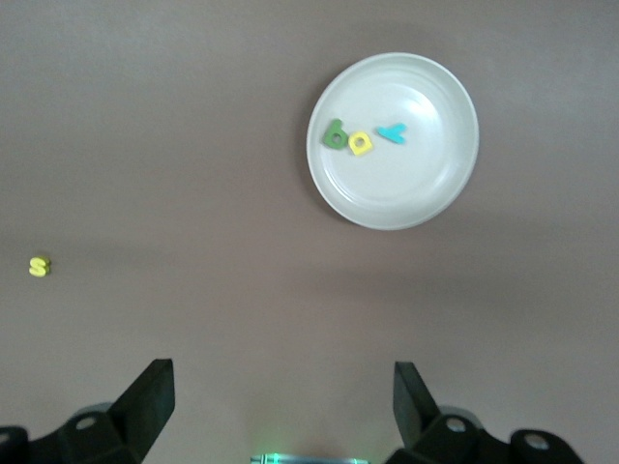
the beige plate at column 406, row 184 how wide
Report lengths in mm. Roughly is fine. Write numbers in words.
One hundred ninety-seven millimetres.
